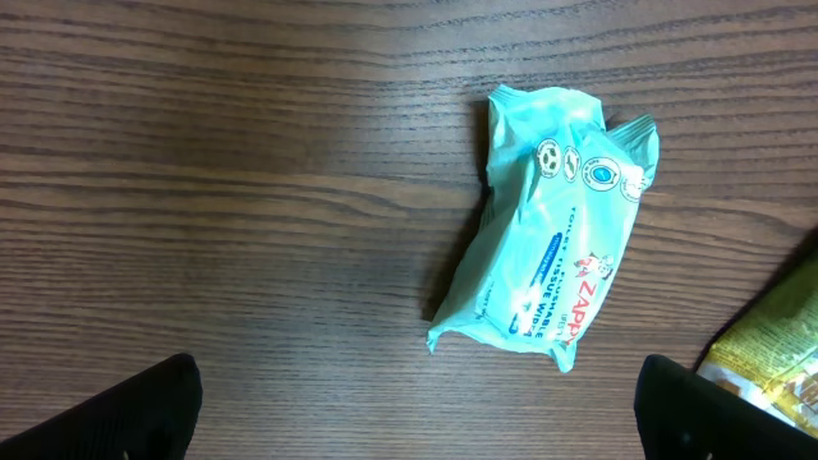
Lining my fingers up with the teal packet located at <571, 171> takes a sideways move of 6.2 cm right.
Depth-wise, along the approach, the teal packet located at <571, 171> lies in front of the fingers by 8.1 cm.
